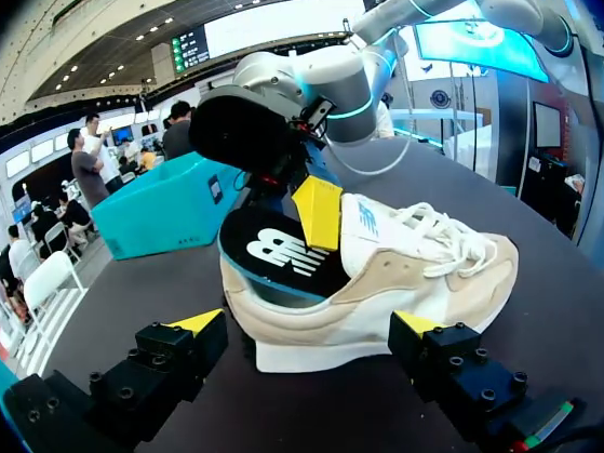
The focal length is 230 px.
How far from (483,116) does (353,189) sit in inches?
109.40

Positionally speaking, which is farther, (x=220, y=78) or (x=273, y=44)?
(x=220, y=78)

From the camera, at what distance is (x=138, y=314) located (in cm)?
26.3

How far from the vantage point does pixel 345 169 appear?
62.6cm

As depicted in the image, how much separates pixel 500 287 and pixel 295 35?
7.548m

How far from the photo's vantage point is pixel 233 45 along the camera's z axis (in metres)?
5.056

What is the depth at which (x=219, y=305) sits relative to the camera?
0.265 meters

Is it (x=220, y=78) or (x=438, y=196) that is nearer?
(x=438, y=196)

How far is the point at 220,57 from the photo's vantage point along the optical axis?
17.245ft

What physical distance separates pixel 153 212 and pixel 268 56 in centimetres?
32.9

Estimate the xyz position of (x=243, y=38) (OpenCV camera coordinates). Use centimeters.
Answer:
(-179.8, -559.2, 493.5)

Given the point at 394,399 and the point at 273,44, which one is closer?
the point at 394,399

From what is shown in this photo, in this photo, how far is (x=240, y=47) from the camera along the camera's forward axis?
16.768ft

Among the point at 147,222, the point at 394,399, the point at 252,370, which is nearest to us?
the point at 394,399

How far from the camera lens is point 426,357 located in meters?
0.061

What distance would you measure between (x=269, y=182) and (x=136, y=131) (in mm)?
7878

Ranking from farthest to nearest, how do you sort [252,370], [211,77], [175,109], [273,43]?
[211,77] → [273,43] → [175,109] → [252,370]

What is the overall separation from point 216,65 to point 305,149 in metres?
7.951

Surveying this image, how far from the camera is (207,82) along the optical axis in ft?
19.451

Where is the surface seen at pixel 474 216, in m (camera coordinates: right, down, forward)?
(0.301, -0.017, 0.316)

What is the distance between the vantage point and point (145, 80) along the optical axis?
508.3 cm

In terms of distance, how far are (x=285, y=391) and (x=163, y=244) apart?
371 mm

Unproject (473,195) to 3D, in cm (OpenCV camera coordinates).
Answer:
(35.8, -6.6, 37.7)
